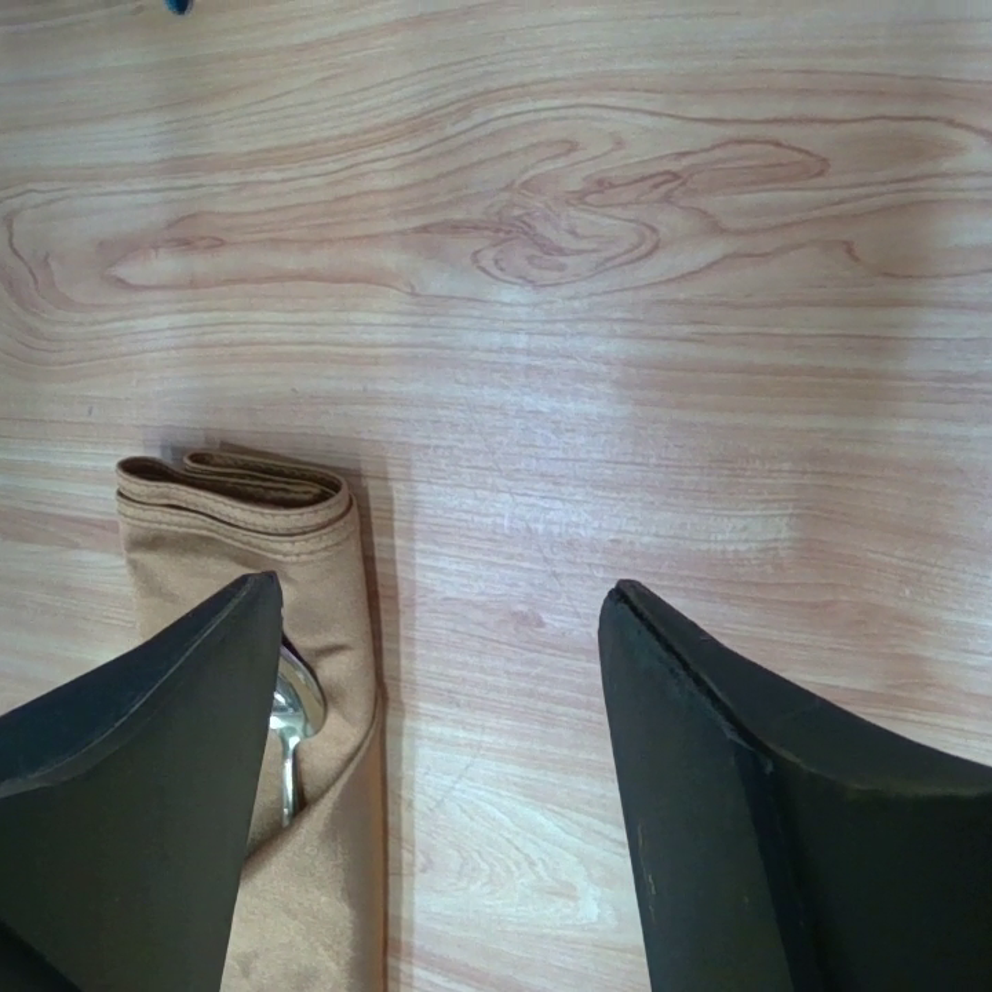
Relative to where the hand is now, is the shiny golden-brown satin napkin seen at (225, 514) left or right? left
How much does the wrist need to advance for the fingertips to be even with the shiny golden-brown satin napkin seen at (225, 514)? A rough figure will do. 8 cm
